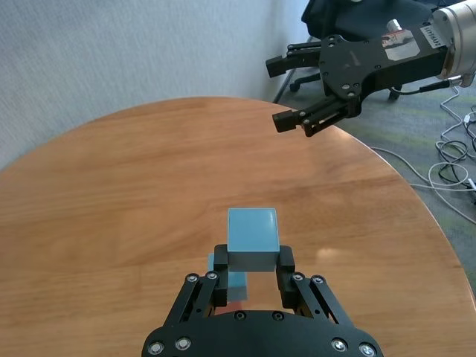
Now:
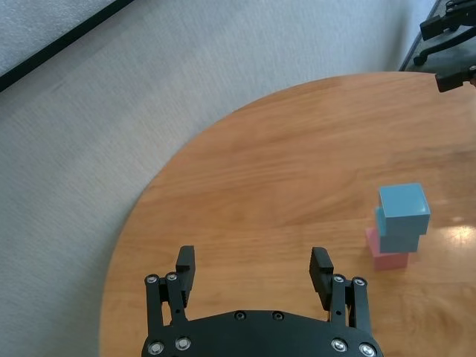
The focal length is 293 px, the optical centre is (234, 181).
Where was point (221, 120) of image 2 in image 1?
[72, 131]
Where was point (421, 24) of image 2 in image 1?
[267, 61]
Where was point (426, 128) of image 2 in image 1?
[276, 160]
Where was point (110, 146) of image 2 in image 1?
out of view
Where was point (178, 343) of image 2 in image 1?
on the gripper
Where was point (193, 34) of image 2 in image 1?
[33, 23]
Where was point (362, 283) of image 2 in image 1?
on the gripper
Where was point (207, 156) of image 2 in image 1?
[45, 174]
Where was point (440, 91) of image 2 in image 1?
[278, 131]
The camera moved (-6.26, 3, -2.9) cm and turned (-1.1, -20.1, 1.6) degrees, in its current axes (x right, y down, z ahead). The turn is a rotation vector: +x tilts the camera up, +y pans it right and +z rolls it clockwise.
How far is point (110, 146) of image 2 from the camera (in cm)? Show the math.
Same point in image 1: out of view, so can't triangulate
Depth: about 44.8 cm
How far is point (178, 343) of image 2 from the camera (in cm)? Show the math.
Same point in image 1: it moves with the camera, so can't triangulate
Depth: about 10.0 cm
